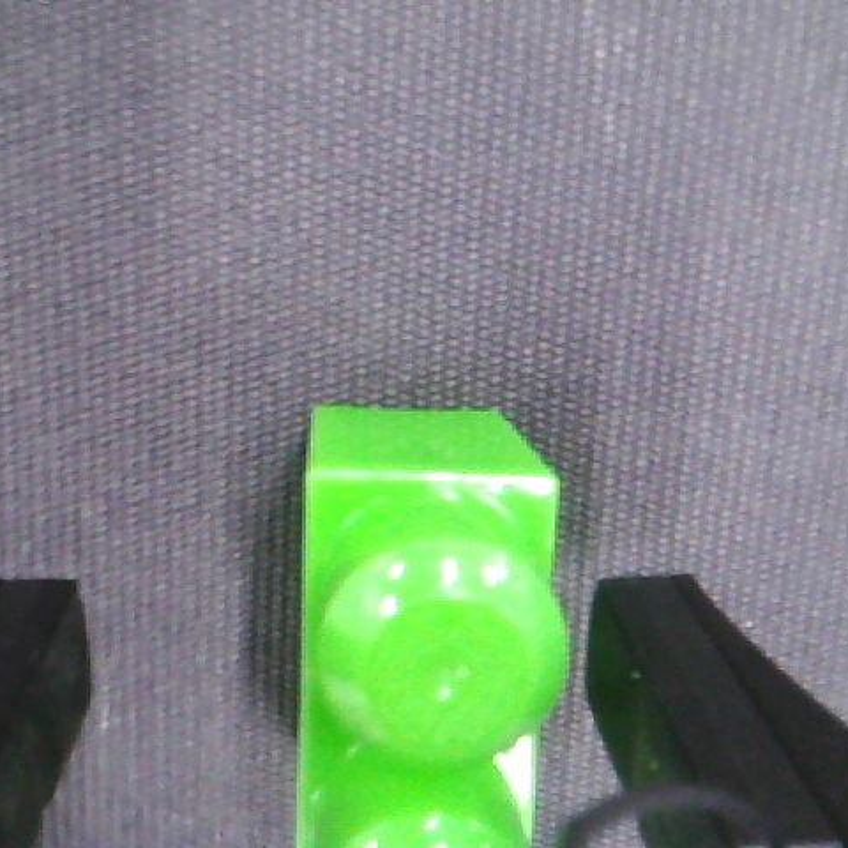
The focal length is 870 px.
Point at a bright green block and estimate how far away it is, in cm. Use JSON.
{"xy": [433, 628], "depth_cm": 9.2}
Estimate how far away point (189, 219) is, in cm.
13.3
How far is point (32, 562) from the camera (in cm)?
14.5
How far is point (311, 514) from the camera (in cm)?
10.8
